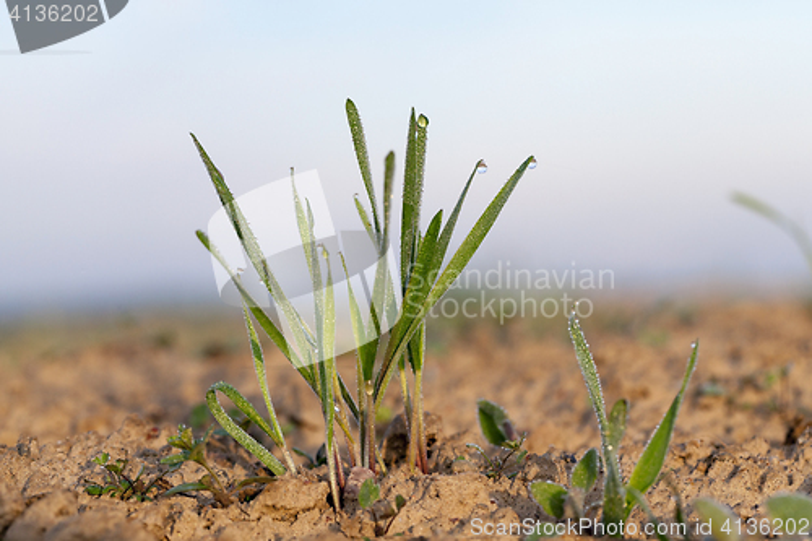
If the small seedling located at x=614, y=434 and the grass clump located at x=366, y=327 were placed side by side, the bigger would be the grass clump.
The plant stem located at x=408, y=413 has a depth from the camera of 0.22 meters.
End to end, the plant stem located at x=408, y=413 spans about 0.03 meters.
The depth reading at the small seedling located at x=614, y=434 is 0.18 meters.
